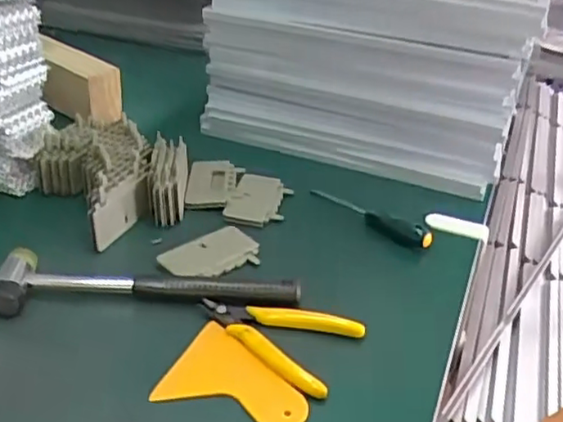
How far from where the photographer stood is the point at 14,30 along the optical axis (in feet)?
1.950

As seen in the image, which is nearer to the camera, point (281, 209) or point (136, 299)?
point (136, 299)

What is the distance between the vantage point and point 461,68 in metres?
0.633

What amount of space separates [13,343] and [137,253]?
0.433 ft

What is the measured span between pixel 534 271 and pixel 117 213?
54.0 cm

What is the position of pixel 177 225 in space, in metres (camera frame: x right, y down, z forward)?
(-0.096, 0.013, 0.599)

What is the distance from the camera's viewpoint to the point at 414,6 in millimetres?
615

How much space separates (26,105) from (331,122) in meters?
0.308

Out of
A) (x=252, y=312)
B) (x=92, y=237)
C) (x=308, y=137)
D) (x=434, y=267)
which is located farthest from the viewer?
(x=308, y=137)

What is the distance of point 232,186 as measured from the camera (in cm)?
63.9

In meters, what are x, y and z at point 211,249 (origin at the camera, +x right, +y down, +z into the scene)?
(-0.061, 0.033, 0.564)

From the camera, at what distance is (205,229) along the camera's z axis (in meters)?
0.598

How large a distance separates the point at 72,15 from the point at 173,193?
2.262 feet

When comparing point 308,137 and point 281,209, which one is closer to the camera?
point 281,209

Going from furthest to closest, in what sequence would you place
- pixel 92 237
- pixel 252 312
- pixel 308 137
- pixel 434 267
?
pixel 308 137, pixel 434 267, pixel 92 237, pixel 252 312

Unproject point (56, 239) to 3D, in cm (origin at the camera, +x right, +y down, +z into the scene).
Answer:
(-19.5, 2.5, 56.2)

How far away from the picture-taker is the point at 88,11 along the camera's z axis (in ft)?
3.710

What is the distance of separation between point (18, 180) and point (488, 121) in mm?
467

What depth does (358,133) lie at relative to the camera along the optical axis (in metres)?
0.694

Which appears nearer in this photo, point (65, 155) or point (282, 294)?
point (282, 294)

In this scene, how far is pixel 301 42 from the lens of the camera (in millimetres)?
669

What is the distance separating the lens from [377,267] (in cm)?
62.0

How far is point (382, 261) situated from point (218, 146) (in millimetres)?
258
